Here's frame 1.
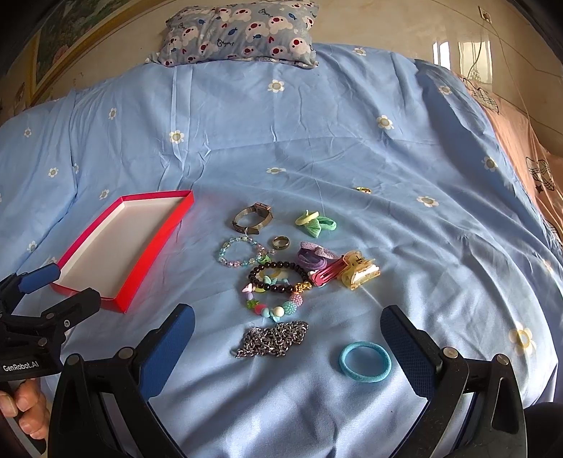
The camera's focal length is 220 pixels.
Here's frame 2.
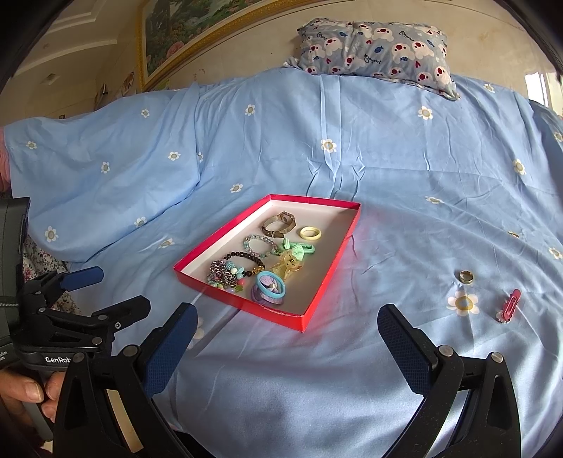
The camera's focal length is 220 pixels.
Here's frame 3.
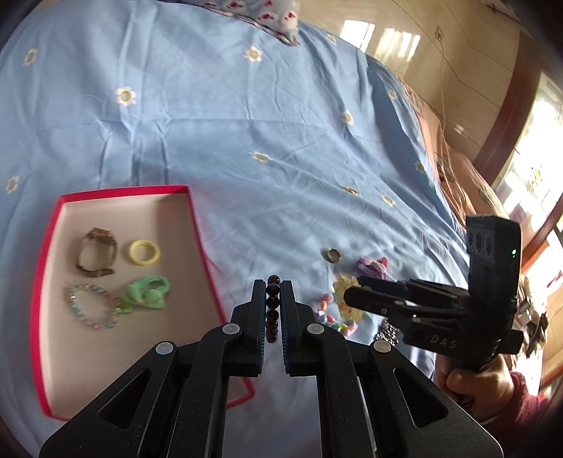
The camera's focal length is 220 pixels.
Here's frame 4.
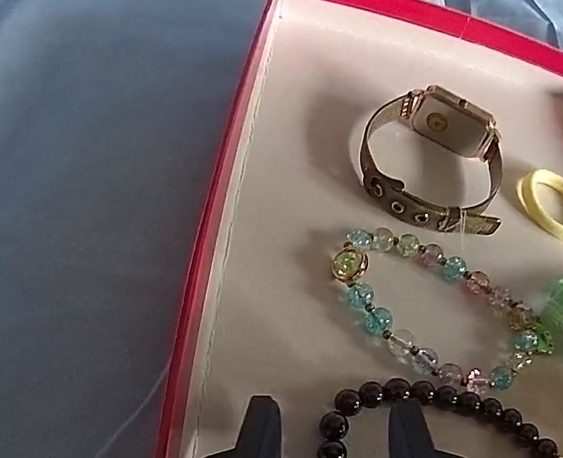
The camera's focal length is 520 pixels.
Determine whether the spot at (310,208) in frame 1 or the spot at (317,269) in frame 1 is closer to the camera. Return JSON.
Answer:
{"value": "spot at (317,269) in frame 1"}
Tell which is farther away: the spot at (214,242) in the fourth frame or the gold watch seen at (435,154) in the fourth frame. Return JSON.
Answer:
{"value": "gold watch seen at (435,154) in the fourth frame"}
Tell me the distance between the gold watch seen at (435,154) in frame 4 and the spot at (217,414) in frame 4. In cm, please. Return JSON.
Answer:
{"value_cm": 13.6}
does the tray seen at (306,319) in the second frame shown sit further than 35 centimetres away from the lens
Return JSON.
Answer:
{"value": false}
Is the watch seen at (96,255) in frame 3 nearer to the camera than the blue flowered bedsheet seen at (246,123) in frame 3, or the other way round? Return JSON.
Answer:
{"value": "watch"}
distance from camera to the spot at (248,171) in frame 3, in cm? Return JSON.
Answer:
{"value_cm": 39.3}
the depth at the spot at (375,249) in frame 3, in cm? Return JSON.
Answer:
{"value_cm": 35.2}
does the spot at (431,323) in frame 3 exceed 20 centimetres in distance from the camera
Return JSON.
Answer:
{"value": false}
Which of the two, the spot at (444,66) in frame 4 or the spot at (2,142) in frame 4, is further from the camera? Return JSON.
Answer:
{"value": "spot at (444,66) in frame 4"}
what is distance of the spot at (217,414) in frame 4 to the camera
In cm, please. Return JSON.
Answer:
{"value_cm": 13.1}
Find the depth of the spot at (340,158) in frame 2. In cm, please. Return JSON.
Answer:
{"value_cm": 55.8}
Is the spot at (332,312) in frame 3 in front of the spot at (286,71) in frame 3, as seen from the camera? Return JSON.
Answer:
{"value": true}
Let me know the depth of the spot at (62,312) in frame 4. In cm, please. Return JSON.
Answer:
{"value_cm": 15.5}
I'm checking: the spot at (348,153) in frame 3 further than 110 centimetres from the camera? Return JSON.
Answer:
{"value": false}
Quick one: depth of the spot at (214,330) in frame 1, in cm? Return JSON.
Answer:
{"value_cm": 18.2}
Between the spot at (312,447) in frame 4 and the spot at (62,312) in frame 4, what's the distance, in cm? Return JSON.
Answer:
{"value_cm": 8.9}
